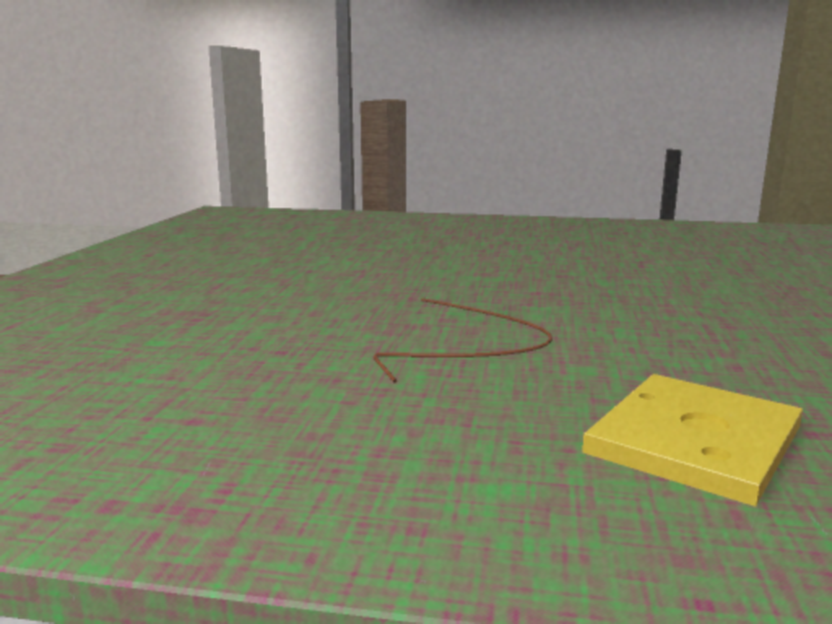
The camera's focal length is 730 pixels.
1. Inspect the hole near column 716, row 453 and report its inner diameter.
16 mm
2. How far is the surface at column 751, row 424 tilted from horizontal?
0 deg
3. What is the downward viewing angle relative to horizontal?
17 deg
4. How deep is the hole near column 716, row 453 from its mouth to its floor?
5 mm
